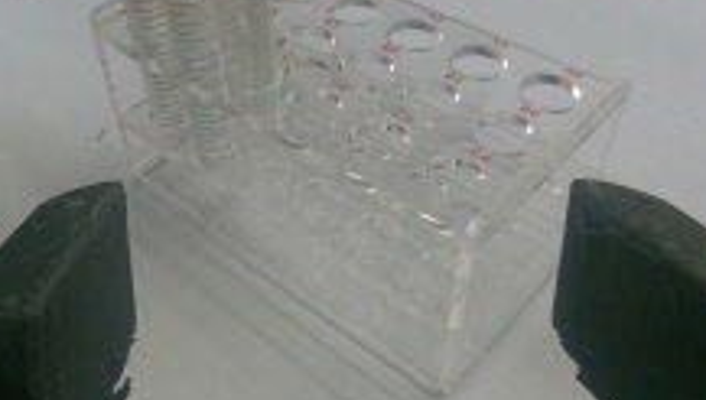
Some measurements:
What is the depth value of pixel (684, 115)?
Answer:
About 314 mm
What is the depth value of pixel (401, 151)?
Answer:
About 192 mm
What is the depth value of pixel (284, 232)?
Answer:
About 243 mm
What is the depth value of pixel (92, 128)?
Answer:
About 307 mm
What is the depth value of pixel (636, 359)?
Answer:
About 86 mm
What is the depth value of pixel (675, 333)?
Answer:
About 80 mm
